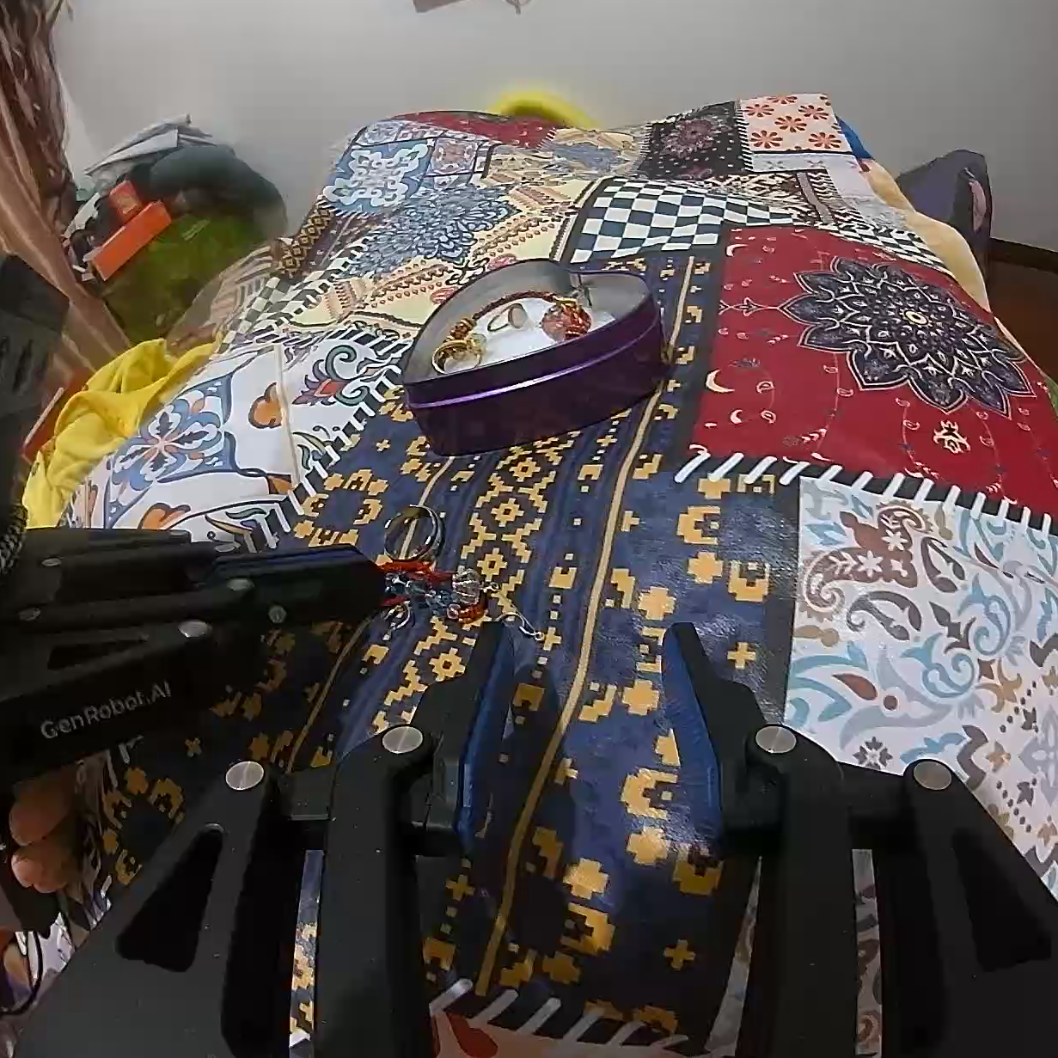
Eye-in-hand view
Operator: Is the purple heart-shaped tin at 544,395 too wide to fit between gripper fingers opened all the way to 6 cm? Answer in JSON.
Robot: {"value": true}
Operator: Across the image, toward the purple heart-shaped tin at 544,395, which way does the patchwork cover at 899,353 need to go? Left or right? Answer in JSON.
Robot: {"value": "left"}
